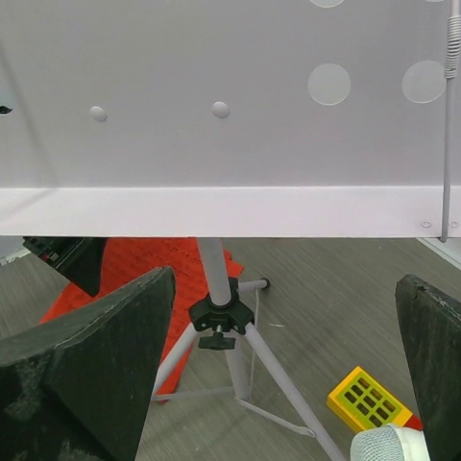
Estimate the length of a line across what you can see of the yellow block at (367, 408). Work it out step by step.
Real size ≈ 7.0 cm
Edges: (350, 427), (385, 389)
Size in the image = √((385 − 350)² + (427 − 389)²) = 52 px
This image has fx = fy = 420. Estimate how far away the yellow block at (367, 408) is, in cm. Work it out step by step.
Distance from the camera = focal length × real size ÷ size in the image = 420 × 7.0 ÷ 52 = 56.5 cm
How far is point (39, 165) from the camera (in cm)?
23.5
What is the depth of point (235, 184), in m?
0.23
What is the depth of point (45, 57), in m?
0.19
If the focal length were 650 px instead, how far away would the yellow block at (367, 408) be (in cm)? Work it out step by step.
Distance from the camera = focal length × real size ÷ size in the image = 650 × 7.0 ÷ 52 = 87.5 cm
